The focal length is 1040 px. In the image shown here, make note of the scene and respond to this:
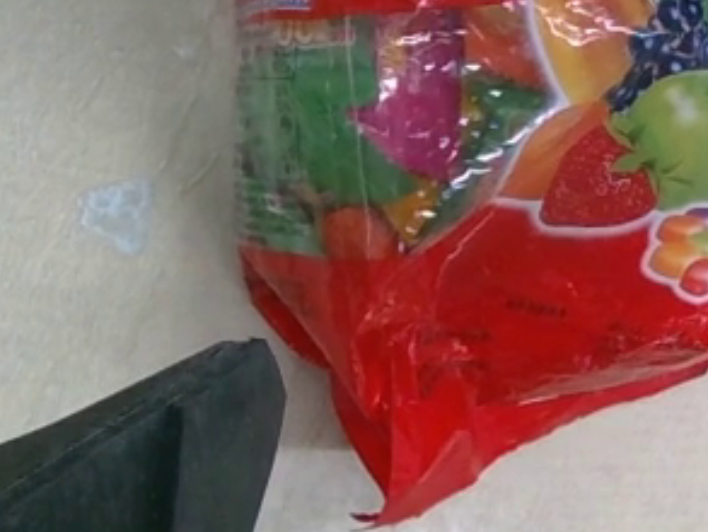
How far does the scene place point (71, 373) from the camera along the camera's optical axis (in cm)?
27.0

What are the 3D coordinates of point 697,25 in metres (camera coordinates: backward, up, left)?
(-0.221, 0.054, -0.076)

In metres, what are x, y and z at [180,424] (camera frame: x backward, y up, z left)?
(-0.126, -0.017, 0.018)

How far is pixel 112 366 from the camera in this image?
272 mm

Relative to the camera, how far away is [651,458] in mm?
326

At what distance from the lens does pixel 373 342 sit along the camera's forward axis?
243mm

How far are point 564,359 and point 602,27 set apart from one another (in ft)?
0.308

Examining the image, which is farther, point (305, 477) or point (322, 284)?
point (305, 477)

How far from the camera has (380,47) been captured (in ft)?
0.692

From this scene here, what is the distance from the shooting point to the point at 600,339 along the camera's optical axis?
26.3 cm

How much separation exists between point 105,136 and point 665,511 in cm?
20.3

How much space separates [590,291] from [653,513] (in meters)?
0.111

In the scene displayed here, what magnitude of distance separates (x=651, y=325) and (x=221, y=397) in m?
0.149

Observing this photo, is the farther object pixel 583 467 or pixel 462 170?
pixel 583 467

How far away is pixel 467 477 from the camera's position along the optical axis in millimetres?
286

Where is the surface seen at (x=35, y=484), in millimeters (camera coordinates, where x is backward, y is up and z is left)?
(-102, -19, 27)

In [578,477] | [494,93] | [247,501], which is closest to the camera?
[247,501]

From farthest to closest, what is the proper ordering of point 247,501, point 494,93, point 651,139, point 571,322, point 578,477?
point 578,477, point 571,322, point 651,139, point 494,93, point 247,501

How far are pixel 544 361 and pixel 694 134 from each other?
0.244ft

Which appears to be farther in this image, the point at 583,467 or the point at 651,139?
the point at 583,467

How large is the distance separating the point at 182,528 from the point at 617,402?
0.214m

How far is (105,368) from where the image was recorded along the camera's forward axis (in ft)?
0.892

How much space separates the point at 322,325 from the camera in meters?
0.235
